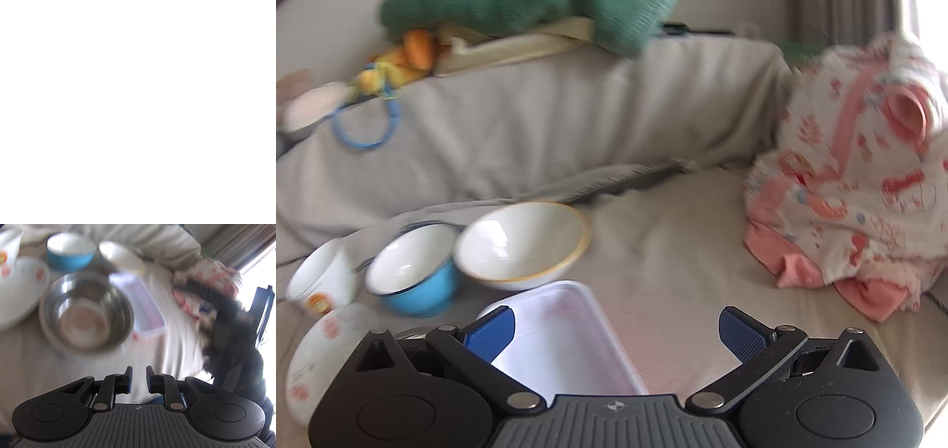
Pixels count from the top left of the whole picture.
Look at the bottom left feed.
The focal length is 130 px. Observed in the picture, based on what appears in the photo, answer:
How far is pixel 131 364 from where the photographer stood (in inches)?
10.40

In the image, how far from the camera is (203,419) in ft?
0.152

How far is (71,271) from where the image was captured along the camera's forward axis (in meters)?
0.254

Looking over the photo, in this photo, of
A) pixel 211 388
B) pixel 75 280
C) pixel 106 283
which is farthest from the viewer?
pixel 106 283

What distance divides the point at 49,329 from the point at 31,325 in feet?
0.200

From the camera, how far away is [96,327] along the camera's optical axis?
250 mm

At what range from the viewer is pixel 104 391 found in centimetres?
7.5

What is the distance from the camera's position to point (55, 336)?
17.1 cm

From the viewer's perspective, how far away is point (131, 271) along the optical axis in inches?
11.74

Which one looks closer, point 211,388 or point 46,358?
point 211,388

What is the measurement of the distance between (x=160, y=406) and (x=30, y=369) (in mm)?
205

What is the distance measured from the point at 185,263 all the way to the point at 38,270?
2.528ft

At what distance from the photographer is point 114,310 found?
0.257 m

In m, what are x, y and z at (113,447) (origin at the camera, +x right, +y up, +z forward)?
(-0.009, -0.041, 0.035)

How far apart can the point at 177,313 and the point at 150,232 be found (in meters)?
0.418

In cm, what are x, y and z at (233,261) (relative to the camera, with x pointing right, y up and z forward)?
(70.9, 56.4, 64.4)

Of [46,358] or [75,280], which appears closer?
[46,358]
